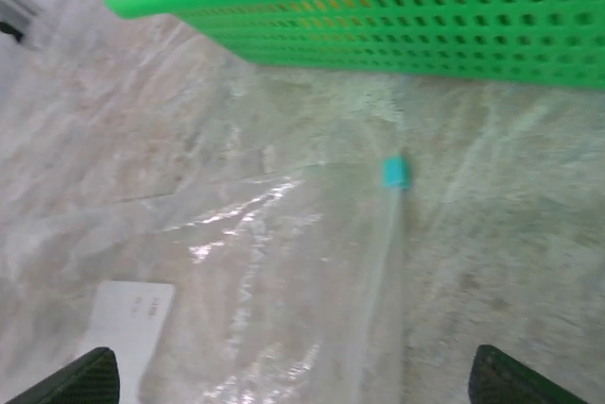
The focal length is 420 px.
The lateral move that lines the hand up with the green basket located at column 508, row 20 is 0.071 m right.
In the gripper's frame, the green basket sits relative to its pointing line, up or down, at 0.072 m up.
